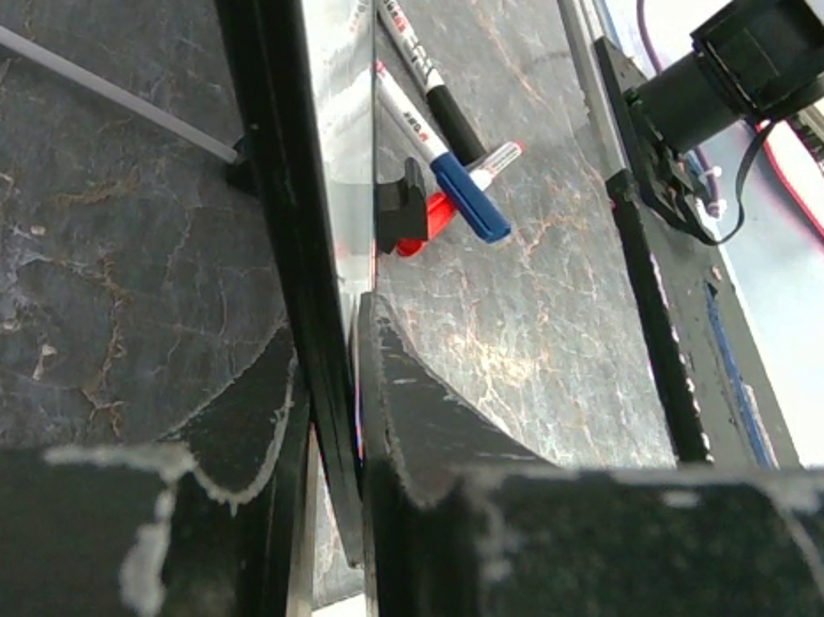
distance from camera to the marker seen at (485, 220)	30.6 centimetres.
fingertip-to-marker seen at (485, 220) lateral offset	Right by 5.6 centimetres.
